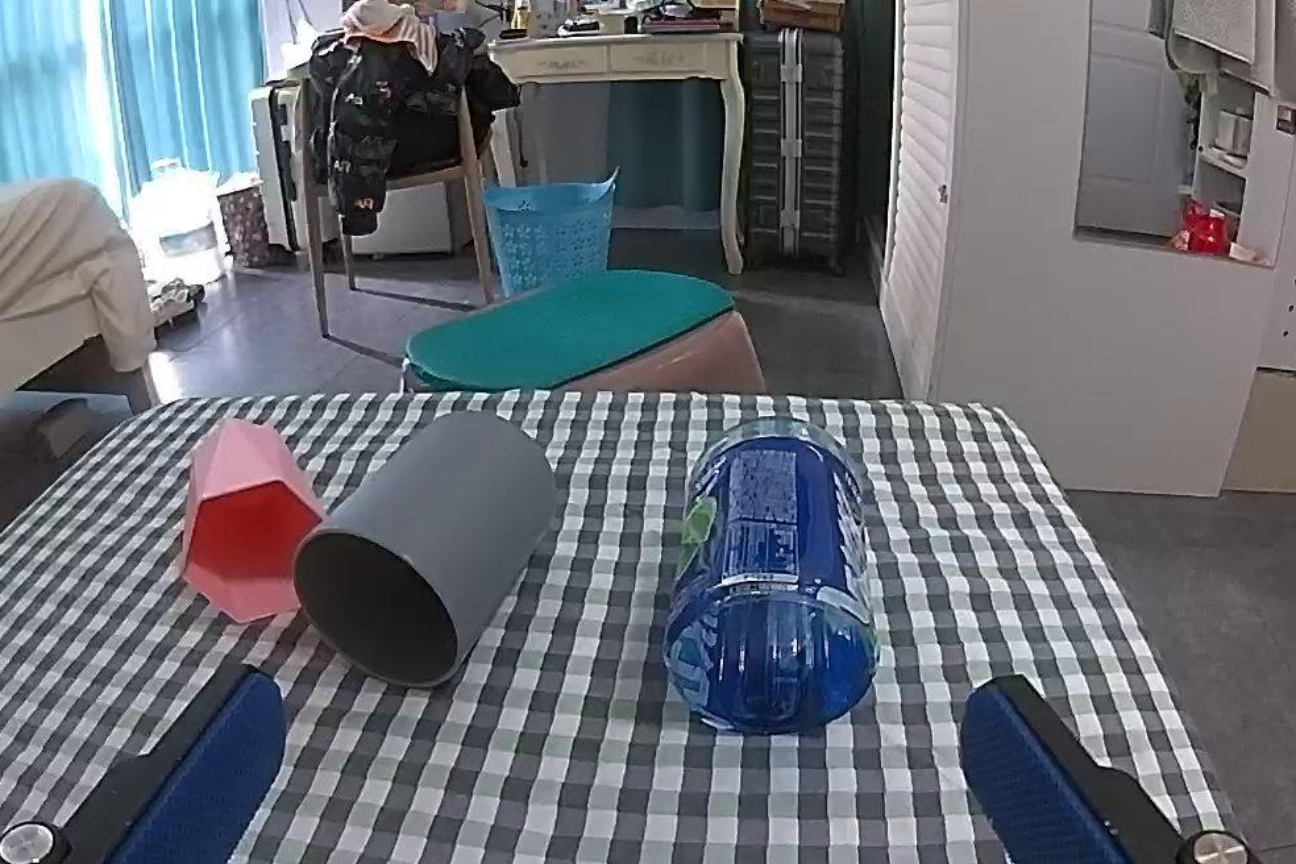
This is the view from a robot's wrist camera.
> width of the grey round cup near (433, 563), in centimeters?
The physical width of the grey round cup near (433, 563) comes out to 6.6 cm.
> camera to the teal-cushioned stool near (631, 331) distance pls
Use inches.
The distance between the lens and the teal-cushioned stool near (631, 331) is 28.0 in.
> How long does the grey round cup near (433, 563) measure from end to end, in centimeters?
The estimate for the length of the grey round cup near (433, 563) is 11.5 cm.
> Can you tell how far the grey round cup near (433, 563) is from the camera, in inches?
In camera coordinates, the grey round cup near (433, 563) has a depth of 10.3 in.
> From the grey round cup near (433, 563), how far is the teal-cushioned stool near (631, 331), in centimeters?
The estimated distance from the teal-cushioned stool near (631, 331) to the grey round cup near (433, 563) is 47.5 cm.
